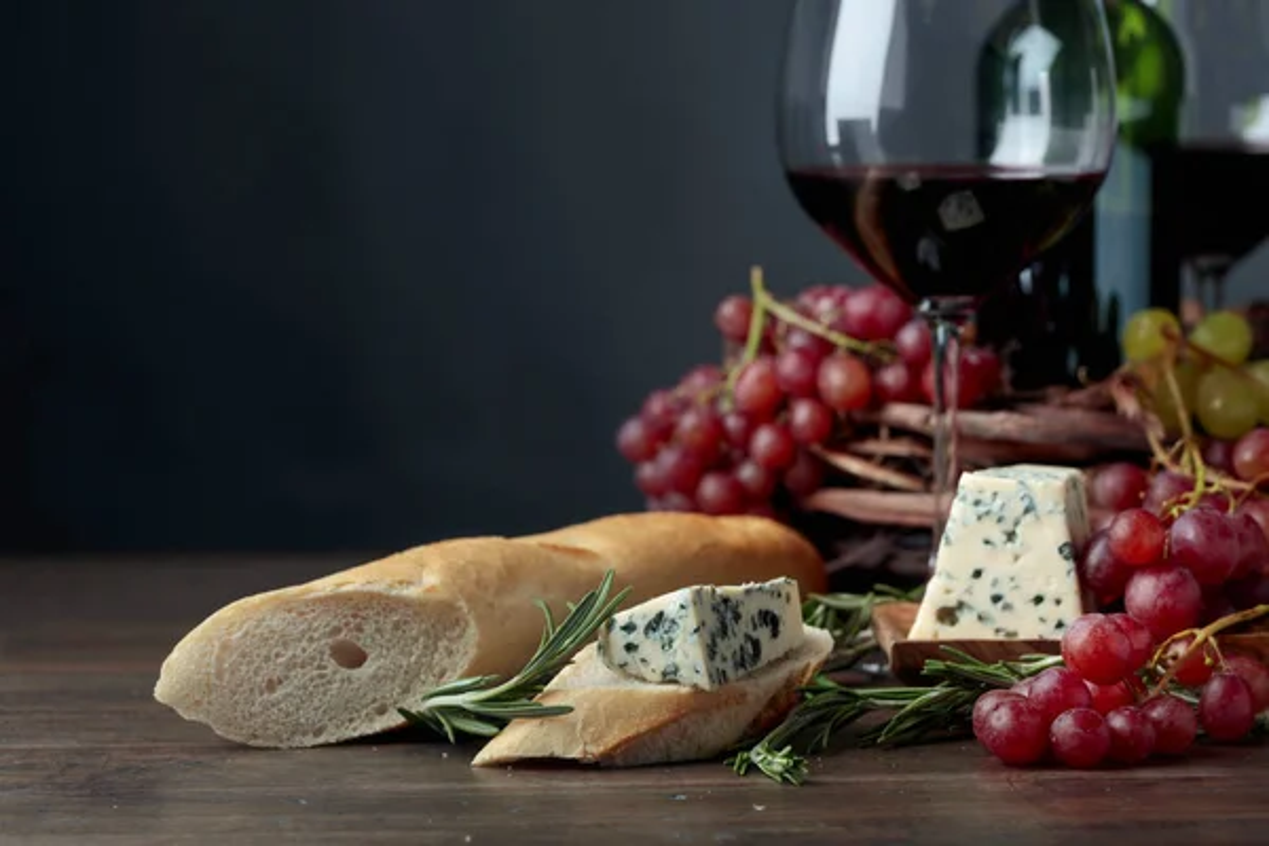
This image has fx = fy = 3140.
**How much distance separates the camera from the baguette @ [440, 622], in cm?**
approximately 89.6 cm

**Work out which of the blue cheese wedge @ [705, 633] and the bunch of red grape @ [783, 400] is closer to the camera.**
the blue cheese wedge

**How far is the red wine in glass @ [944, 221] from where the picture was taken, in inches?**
approximately 38.5 in

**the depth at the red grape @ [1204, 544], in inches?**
approximately 35.0 in

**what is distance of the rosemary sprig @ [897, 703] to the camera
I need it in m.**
approximately 0.886 m

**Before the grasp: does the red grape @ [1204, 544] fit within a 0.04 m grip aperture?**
yes

